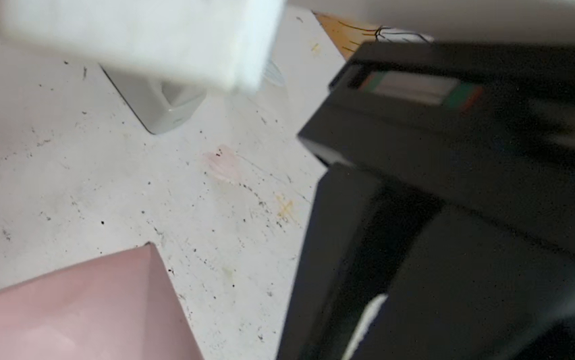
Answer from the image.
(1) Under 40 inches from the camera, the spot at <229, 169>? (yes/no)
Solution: Yes
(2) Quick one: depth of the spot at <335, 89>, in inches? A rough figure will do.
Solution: 5 inches, roughly.
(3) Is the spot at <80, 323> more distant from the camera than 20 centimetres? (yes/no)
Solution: No
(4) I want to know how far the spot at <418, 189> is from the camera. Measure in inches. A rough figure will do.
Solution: That's 3 inches.
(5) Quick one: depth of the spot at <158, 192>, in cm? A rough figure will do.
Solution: It's about 30 centimetres away.
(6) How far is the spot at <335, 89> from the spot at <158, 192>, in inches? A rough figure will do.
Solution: Approximately 8 inches.
